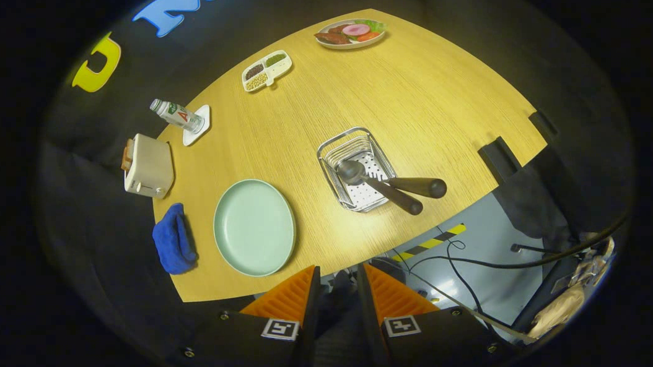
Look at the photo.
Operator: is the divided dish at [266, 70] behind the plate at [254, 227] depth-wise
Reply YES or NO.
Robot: YES
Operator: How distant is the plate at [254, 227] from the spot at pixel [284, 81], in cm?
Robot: 40.9 centimeters
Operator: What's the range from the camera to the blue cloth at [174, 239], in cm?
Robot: 35.5 centimeters
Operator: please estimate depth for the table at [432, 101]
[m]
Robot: 0.311 meters
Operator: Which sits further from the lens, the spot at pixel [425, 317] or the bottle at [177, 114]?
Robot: the bottle at [177, 114]
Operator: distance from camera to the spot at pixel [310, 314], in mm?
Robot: 81 millimeters
